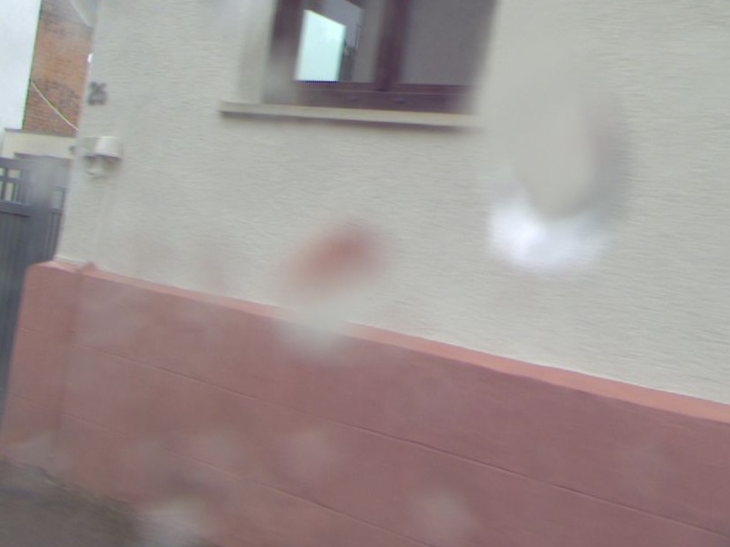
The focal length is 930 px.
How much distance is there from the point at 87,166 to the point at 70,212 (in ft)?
16.3

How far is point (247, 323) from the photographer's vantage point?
439 cm

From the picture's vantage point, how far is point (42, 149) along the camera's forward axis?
660 inches

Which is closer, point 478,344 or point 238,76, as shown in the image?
point 478,344

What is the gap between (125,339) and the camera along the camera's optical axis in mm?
4932

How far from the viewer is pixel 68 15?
20.3 m

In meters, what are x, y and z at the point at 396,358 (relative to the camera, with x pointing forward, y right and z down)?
(3.84, 0.13, 0.33)

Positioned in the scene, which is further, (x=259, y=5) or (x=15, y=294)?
(x=15, y=294)

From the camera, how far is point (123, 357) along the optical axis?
490cm

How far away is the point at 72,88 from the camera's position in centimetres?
2068

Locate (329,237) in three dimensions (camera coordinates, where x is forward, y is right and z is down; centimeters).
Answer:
(429, -16, -16)

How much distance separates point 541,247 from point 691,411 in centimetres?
85

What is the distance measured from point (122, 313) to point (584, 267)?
8.38 feet

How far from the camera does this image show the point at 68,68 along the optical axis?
2052 centimetres

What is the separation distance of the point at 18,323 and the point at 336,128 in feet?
7.67

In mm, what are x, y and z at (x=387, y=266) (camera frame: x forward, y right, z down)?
(4069, 103, -33)

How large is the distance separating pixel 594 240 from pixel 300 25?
7.10 feet

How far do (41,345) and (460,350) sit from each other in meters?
2.68

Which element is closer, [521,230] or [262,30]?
[521,230]

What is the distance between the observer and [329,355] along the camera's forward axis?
160 inches

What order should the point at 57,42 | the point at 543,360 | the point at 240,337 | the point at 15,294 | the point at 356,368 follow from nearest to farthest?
the point at 543,360 → the point at 356,368 → the point at 240,337 → the point at 15,294 → the point at 57,42

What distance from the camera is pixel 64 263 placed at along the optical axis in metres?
11.5

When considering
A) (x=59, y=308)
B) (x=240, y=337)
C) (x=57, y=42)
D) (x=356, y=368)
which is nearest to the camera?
(x=356, y=368)
